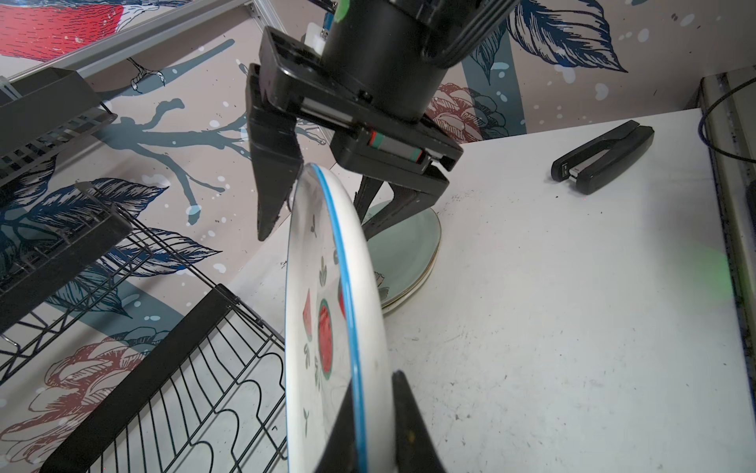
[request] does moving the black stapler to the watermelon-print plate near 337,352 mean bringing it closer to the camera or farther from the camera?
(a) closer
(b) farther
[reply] a
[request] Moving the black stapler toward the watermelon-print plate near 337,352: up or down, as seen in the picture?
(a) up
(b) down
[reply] b
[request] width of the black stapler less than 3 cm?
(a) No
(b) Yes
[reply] a
